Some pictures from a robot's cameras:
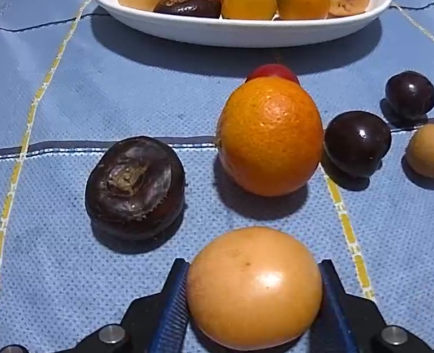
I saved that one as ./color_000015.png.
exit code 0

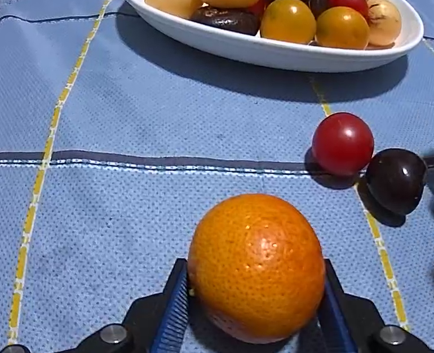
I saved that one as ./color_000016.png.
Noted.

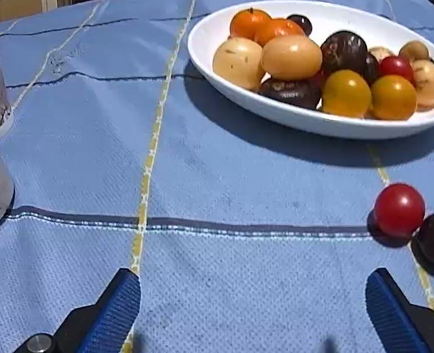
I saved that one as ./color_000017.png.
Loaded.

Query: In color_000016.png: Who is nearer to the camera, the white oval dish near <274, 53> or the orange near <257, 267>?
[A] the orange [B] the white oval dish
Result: A
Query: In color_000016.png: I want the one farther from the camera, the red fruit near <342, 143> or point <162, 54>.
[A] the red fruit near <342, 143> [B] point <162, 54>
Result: B
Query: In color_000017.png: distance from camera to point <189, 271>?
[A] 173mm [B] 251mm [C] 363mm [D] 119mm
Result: A
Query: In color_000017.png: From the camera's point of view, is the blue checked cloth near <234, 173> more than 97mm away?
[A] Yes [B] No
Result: A
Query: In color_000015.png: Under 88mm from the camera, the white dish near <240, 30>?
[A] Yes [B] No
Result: B
